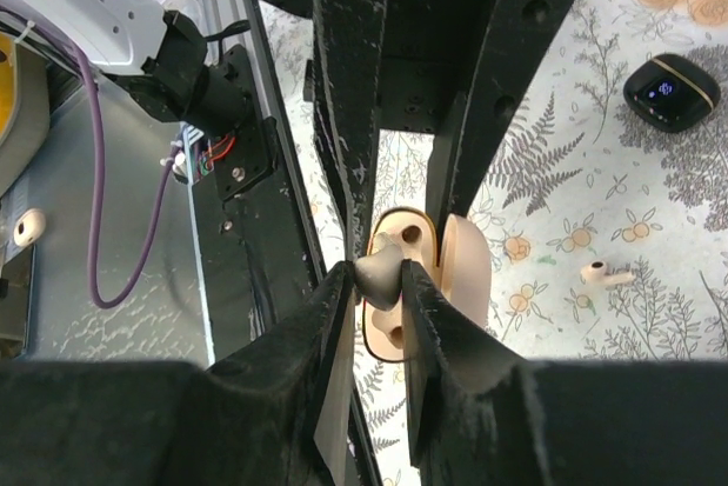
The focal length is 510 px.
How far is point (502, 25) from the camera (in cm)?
14.7
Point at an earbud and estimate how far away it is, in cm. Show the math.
Location: (595, 274)
Edges: (581, 270), (634, 277)
Span in pixels = √((634 − 581)² + (277 − 270)²) = 53 px
Physical span ≈ 3.2 cm
Depth = focal length × physical span ÷ span in pixels = 510 × 3.2 ÷ 53 = 30.8 cm
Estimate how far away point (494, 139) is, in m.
0.171
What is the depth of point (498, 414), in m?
0.041
